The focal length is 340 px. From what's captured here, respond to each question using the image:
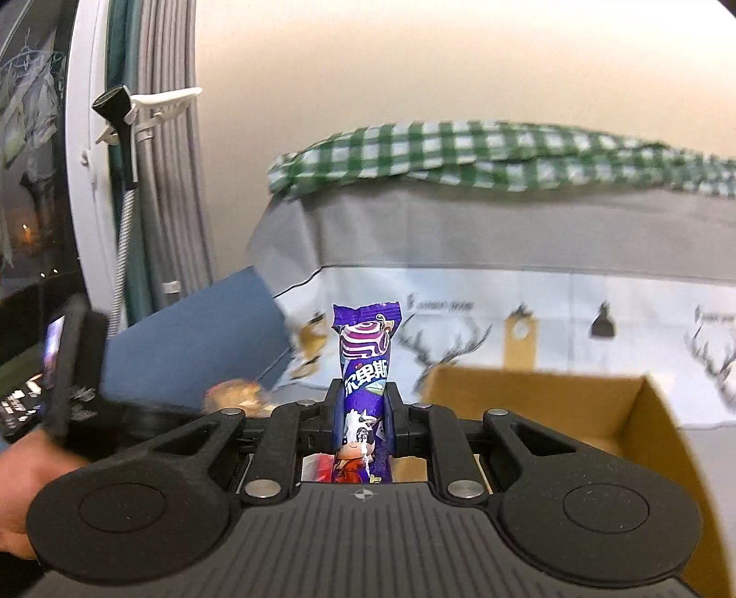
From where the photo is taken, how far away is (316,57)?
0.716 m

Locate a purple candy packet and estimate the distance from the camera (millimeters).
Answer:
[366,391], 124 millimeters

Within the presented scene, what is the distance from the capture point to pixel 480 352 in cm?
60.4

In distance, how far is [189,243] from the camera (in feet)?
3.089

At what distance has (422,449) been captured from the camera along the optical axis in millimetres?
92

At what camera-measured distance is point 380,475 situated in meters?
0.110

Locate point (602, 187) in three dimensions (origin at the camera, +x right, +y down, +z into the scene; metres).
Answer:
(0.442, -0.226, 0.500)

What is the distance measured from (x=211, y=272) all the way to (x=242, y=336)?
635 millimetres

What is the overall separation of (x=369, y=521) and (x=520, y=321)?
0.598 metres

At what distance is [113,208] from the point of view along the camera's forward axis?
0.722 m

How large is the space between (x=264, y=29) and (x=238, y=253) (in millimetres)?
702

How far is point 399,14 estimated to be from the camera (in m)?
0.612

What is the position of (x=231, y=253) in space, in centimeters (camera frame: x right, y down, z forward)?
(-42.2, -17.3, 101.7)

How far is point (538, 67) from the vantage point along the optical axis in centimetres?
56.6

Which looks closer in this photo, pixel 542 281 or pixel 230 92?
pixel 542 281

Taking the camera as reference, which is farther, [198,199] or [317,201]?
[198,199]

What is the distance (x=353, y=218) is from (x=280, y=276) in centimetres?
18.1
